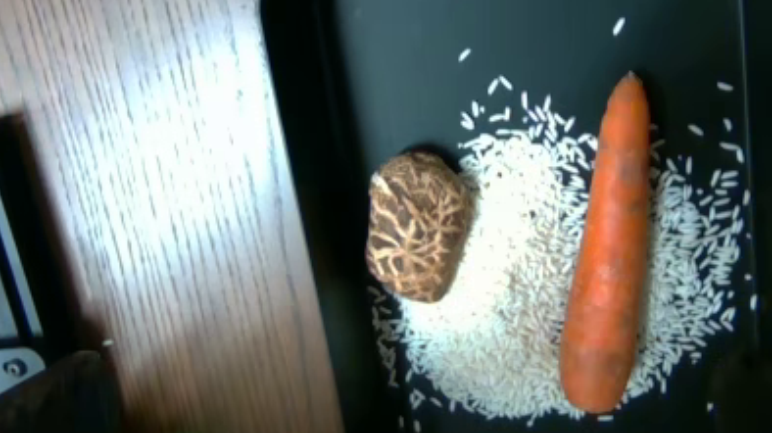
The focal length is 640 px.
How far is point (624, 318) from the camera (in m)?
0.25
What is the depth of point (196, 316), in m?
0.31
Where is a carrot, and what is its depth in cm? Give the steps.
Location: (600, 320)
Endpoints: (587, 410), (641, 85)
Size in the image = √((641 − 587)² + (410 − 85)²) = 329 px
True size ≈ 13.3 cm
Depth = focal length × true size ÷ size in the image = 640 × 13.3 ÷ 329 = 25.9 cm
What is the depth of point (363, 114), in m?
0.27
